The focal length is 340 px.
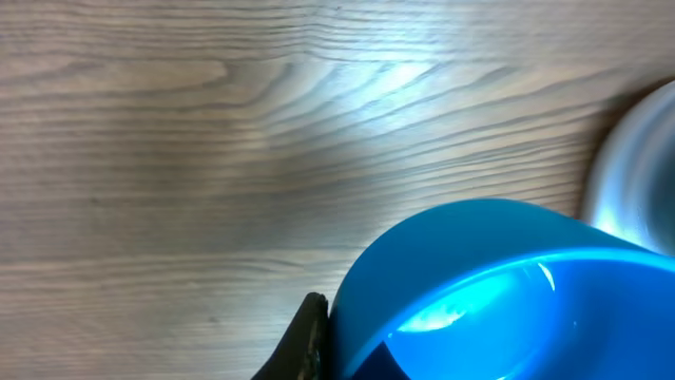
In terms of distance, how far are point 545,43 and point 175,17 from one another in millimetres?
230

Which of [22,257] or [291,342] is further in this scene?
[22,257]

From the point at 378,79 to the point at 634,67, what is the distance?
0.179 metres

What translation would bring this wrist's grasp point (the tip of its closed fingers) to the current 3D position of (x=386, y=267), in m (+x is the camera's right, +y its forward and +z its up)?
(0.012, -0.013, 0.015)

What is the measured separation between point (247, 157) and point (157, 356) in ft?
0.524

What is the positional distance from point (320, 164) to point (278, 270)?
80 millimetres

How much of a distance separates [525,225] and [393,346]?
0.058m

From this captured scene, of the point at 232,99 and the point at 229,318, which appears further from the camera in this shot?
the point at 229,318

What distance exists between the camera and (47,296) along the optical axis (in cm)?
22.4

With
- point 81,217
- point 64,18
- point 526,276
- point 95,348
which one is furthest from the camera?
point 95,348

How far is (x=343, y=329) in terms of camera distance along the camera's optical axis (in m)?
0.074

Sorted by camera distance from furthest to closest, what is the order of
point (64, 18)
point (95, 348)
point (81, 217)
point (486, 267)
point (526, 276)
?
1. point (95, 348)
2. point (81, 217)
3. point (64, 18)
4. point (526, 276)
5. point (486, 267)

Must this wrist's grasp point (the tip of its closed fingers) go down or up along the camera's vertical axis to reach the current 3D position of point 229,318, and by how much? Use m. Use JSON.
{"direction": "down", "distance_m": 0.057}

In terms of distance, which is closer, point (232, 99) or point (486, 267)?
point (486, 267)

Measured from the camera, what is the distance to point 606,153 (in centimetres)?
23.1

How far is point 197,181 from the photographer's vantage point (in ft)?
0.714

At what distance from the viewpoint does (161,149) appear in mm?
210

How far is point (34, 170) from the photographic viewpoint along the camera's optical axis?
0.205 m

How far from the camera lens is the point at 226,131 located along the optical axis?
0.212 m

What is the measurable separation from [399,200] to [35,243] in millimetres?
237

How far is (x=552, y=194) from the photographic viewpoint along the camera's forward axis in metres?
0.249

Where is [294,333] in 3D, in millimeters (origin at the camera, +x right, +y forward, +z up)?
(-9, 70, -29)

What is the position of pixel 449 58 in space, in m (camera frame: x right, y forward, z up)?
(0.071, 0.217, 0.084)

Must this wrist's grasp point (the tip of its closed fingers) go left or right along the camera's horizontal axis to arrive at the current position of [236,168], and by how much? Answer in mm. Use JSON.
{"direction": "left", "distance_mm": 64}

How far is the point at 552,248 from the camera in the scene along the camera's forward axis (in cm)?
6.3

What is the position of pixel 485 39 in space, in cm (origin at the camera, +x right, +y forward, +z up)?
(9.3, 21.7, 9.6)

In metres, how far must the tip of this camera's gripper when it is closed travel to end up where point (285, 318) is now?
0.169
